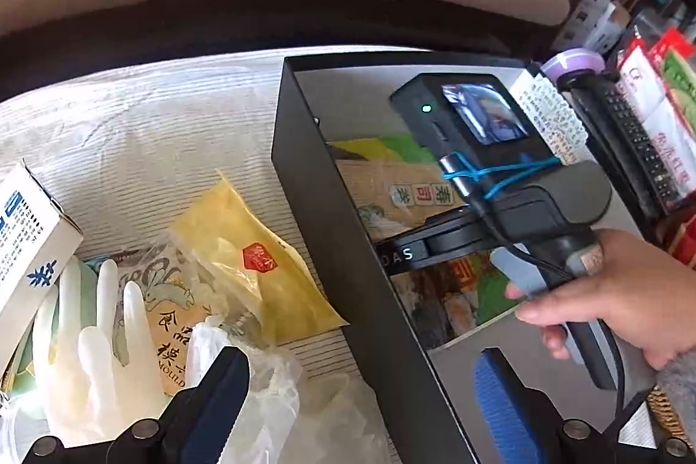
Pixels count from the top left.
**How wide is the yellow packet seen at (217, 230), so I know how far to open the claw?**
roughly 5.1 centimeters

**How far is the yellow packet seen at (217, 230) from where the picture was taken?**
roughly 25.9 centimeters

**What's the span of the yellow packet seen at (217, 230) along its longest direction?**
roughly 13.6 centimeters

